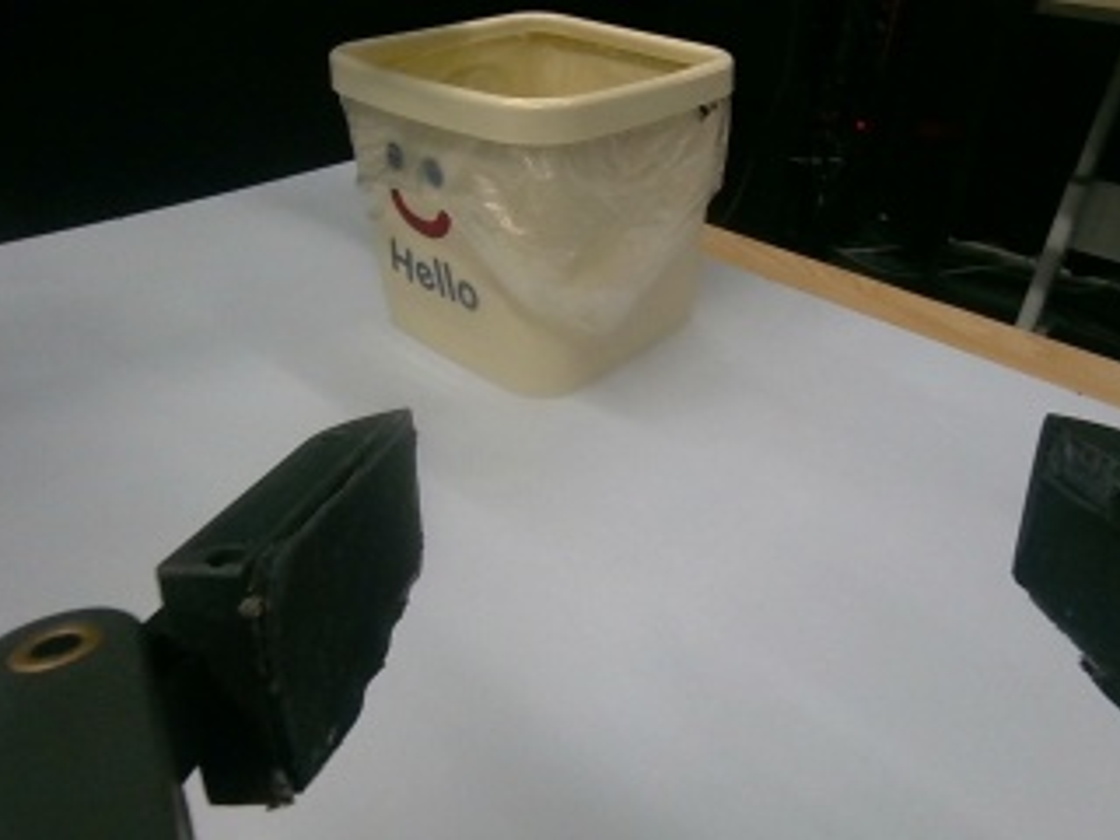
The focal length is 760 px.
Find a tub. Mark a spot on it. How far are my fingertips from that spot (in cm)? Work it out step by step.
Where the fingertips would meet: pixel (702, 463), depth ~ 11.2 cm
Tub: pixel (533, 246), depth ~ 34.0 cm
Forward = object depth - fingertip depth = 34.0 - 11.2 = 22.8 cm
Right of the fingertips ~ -5.7 cm
Down from the fingertips ~ -8.3 cm
Straight-line distance = sqrt(forward**2 + right**2 + down**2) = sqrt(22.8**2 + (-5.7)**2 + (-8.3)**2) = 24.9 cm
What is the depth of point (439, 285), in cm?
38.8
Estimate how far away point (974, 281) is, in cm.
193.4
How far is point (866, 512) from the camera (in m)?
0.333
